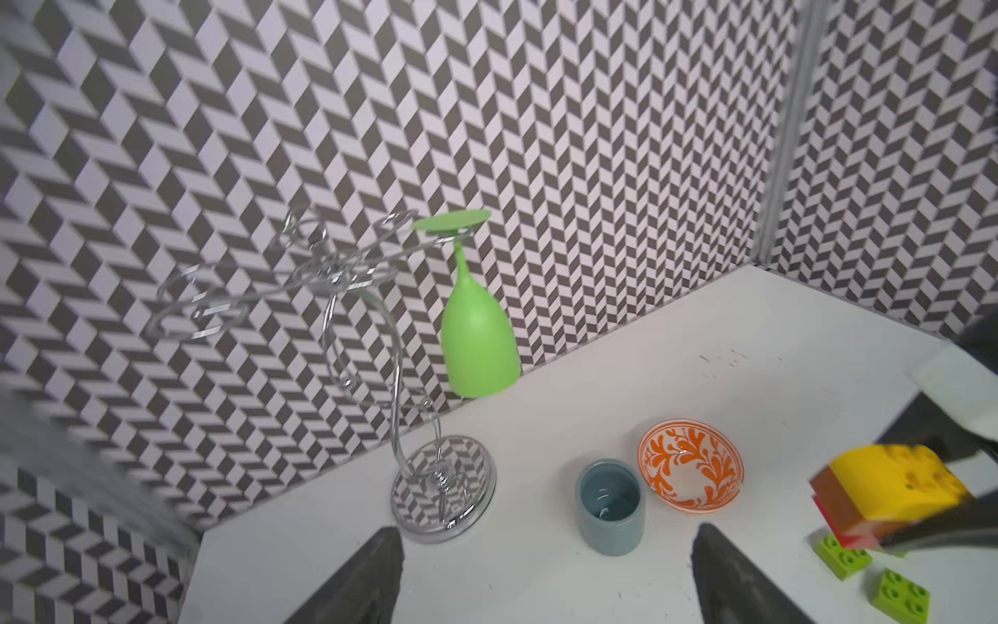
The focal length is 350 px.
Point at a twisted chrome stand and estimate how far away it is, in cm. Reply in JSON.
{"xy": [445, 482], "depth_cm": 47.7}
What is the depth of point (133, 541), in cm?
45.2
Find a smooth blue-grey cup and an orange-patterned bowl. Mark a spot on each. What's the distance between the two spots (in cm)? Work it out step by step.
Smooth blue-grey cup: pixel (608, 488), depth: about 42.0 cm
Orange-patterned bowl: pixel (691, 466), depth: about 44.0 cm
Gap across the image: about 11.0 cm
Depth gap = 44.0 - 42.0 = 2.0 cm
Total distance = sqrt(gap across the image^2 + depth gap^2) = sqrt(11.0^2 + 2.0^2) = 11.2 cm
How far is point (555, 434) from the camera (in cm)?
52.8
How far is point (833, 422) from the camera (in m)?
0.467
